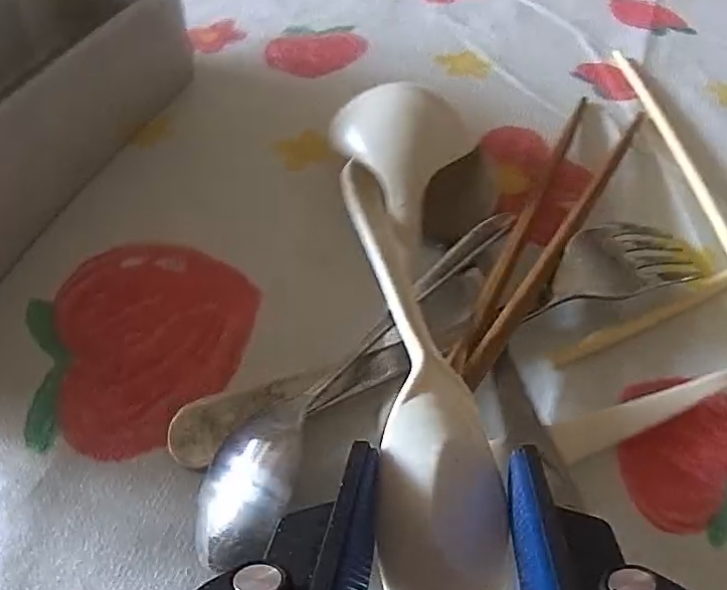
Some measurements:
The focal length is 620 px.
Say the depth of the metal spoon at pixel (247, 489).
0.141 metres.

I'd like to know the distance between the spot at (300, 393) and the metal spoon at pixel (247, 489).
0.035 metres.

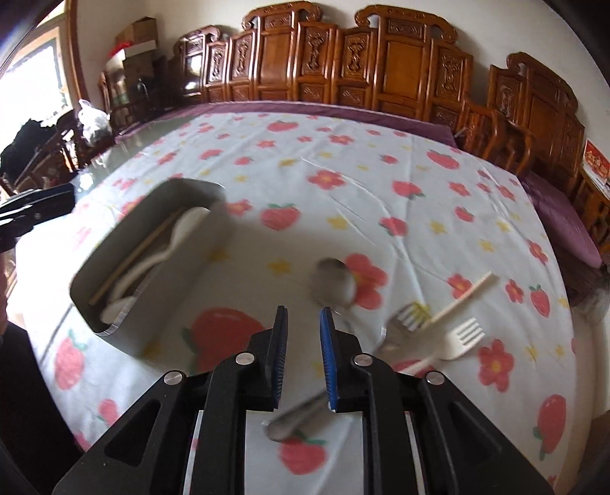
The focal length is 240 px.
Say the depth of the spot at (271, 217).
0.290 metres.

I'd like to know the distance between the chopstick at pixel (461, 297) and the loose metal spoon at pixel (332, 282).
0.143 metres.

